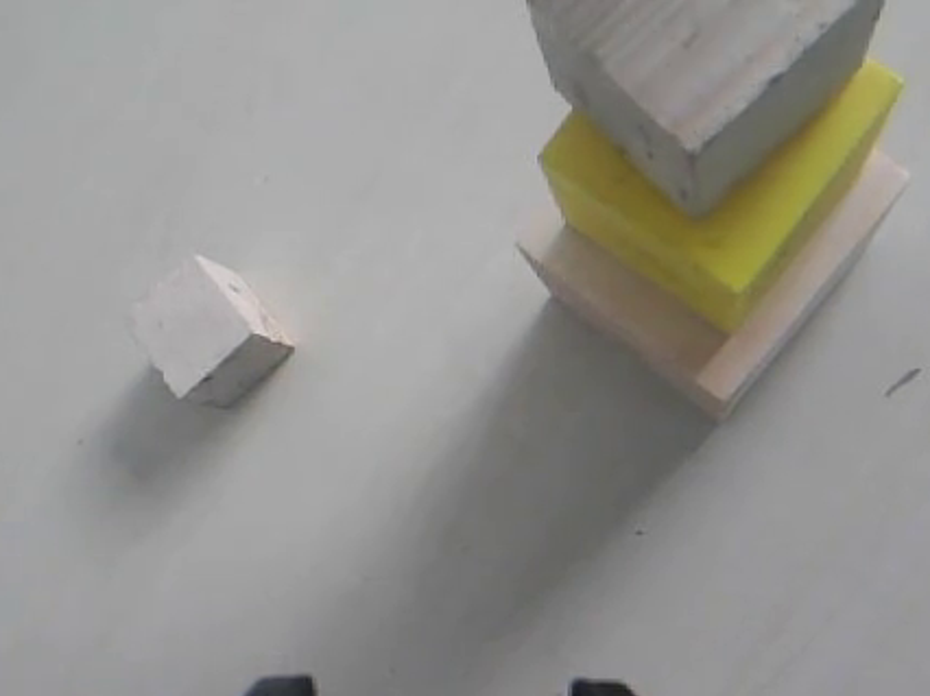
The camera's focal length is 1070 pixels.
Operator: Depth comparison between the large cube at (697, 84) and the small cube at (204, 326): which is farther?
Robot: small cube
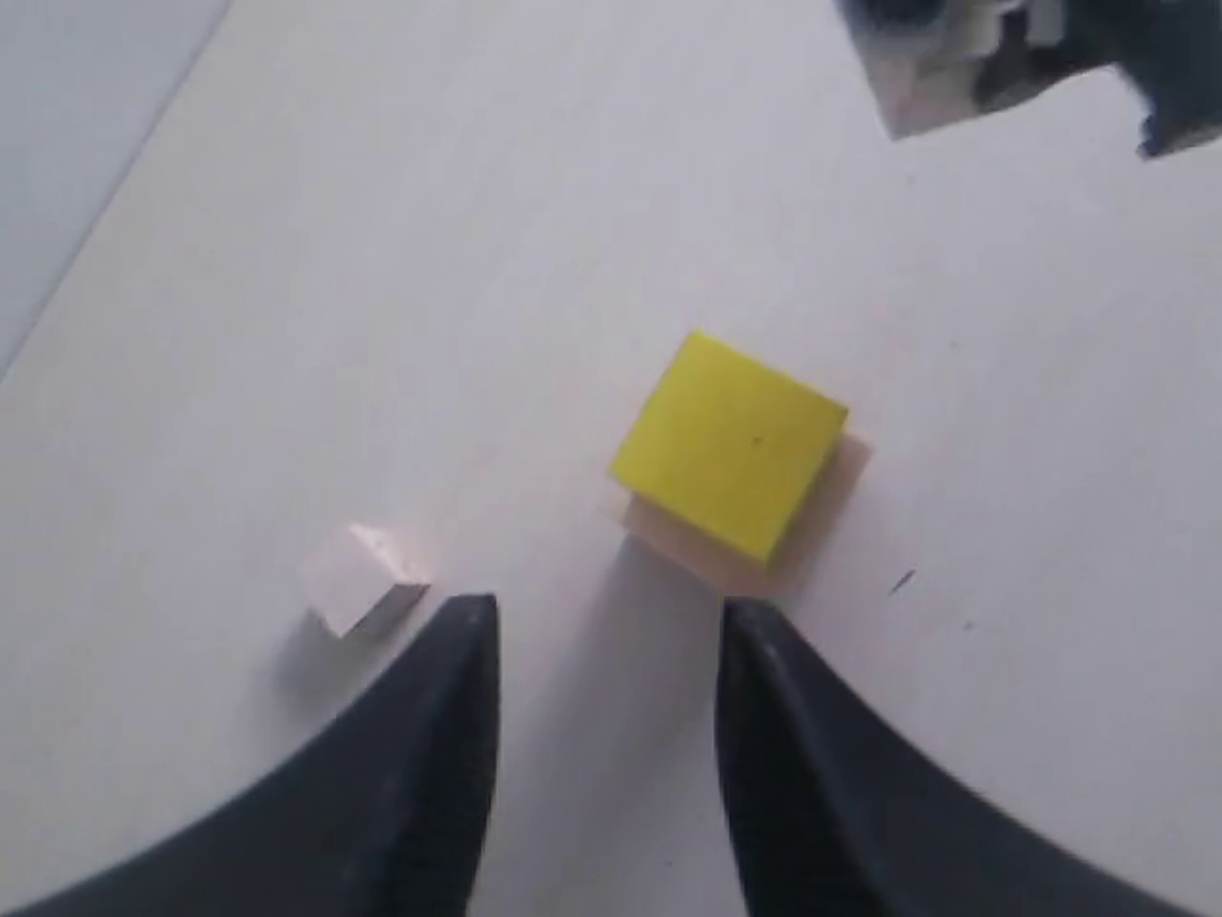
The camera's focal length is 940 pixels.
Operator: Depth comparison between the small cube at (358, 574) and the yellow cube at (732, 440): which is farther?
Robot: small cube
